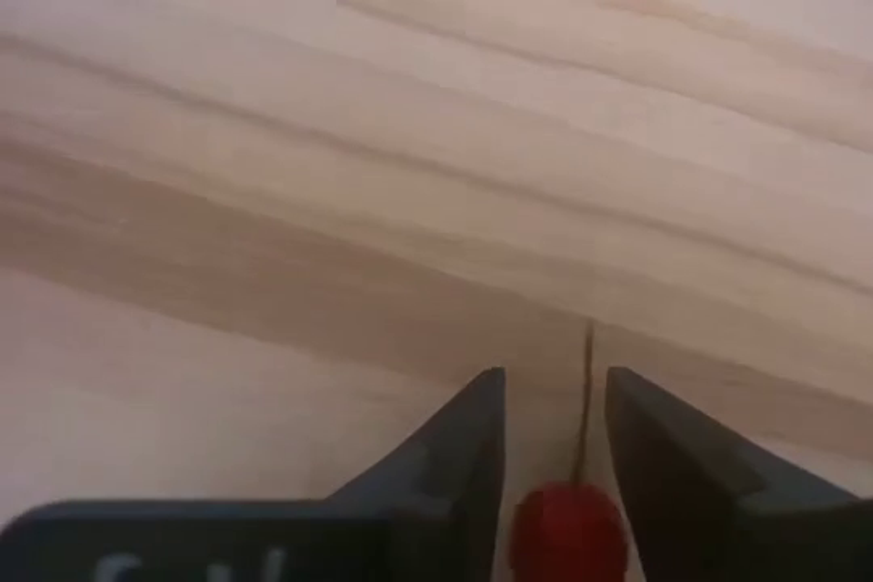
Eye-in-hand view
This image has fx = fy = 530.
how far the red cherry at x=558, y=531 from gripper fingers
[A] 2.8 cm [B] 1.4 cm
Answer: [A]
